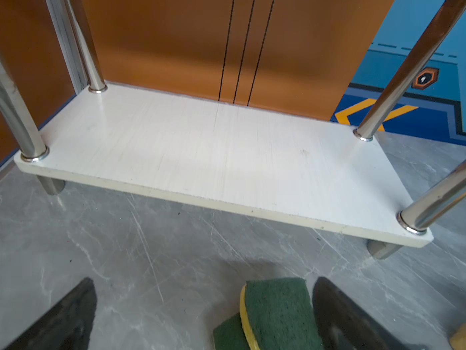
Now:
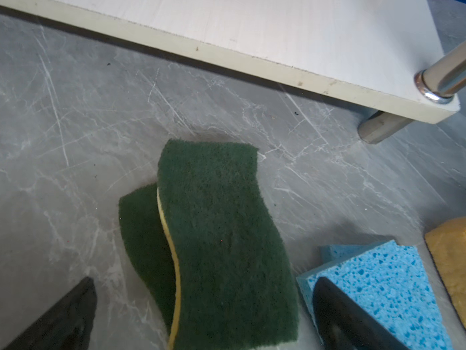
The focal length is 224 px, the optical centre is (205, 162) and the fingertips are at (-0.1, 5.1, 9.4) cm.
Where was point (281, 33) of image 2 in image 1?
[302, 194]
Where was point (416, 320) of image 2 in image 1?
out of view
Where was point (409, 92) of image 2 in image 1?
[396, 229]
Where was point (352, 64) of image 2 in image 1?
[353, 212]
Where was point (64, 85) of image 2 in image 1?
[151, 234]
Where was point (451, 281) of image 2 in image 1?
out of view
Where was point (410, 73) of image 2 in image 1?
[392, 213]
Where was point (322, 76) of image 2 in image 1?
[336, 223]
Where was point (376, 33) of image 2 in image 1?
[361, 186]
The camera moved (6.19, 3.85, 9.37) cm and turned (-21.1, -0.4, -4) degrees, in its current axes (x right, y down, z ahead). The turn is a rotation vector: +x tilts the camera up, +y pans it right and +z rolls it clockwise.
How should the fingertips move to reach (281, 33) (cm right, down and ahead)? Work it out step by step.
In image 1: (302, 194)
Lens distortion: small, but non-square pixels can throw off triangulation
Depth by eye ≈ 17.4 cm
Right of the camera ≈ 5.9 cm
Down from the camera ≈ -9.4 cm
Offset = (right, down, depth) - fingertips = (5.9, -9.4, 17.4) - (-0.1, 5.1, 9.4) = (6.0, -14.5, 8.0) cm
Between the fingers? no
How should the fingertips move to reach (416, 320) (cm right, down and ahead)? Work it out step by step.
In image 1: out of view, so can't triangulate
Depth by eye ≈ 14.4 cm
Right of the camera ≈ 13.6 cm
Down from the camera ≈ 9.5 cm
Offset = (right, down, depth) - fingertips = (13.6, 9.5, 14.4) - (-0.1, 5.1, 9.4) = (13.7, 4.4, 5.0) cm
Between the fingers? no
